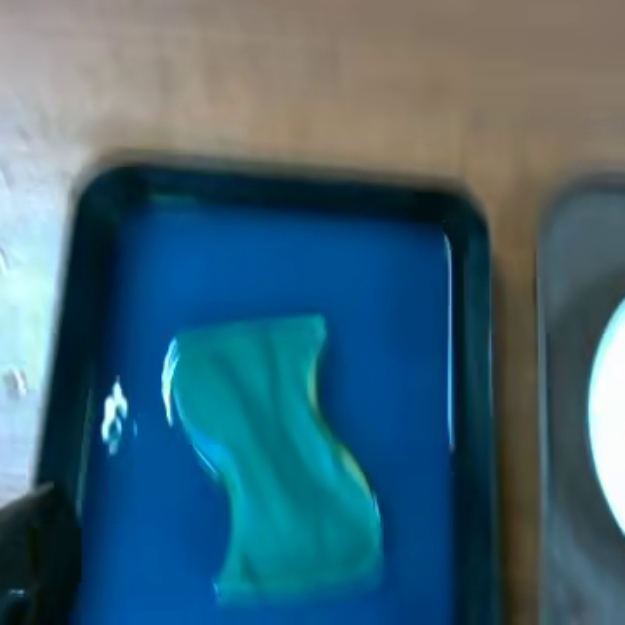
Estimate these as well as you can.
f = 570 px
Determine if the end effector, advanced 100 mm along its pointing direction, would still be short of the dark tray at column 214, row 243. Write 1 for yes and 0 for no. 1
Would you say the green sponge at column 242, row 365 is less than 80 mm from the gripper's fingertips? Write 1 for yes and 0 for no. 0
The dark tray at column 214, row 243: left or right of the hand? Reply in plain English. Going by the photo, left.
